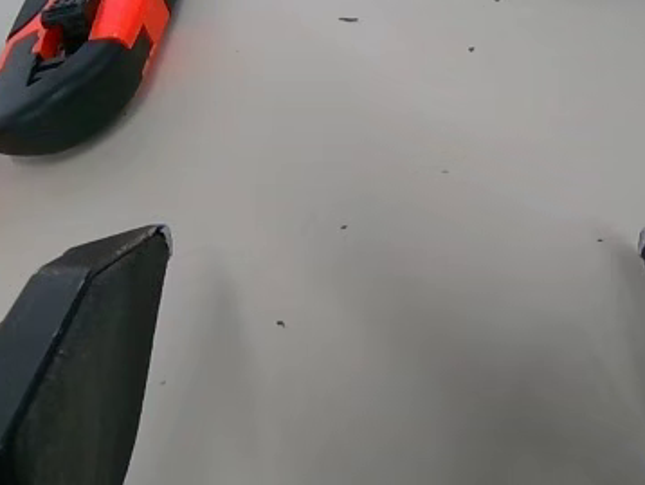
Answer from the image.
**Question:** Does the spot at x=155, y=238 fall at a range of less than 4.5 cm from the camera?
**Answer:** no

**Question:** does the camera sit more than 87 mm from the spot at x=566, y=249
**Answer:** yes

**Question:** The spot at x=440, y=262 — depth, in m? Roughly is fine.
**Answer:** about 0.12 m

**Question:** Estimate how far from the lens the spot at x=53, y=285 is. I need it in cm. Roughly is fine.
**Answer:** about 8 cm

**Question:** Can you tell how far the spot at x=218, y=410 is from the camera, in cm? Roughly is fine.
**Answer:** about 12 cm

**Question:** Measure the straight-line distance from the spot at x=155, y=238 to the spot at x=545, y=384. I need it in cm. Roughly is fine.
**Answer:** about 6 cm

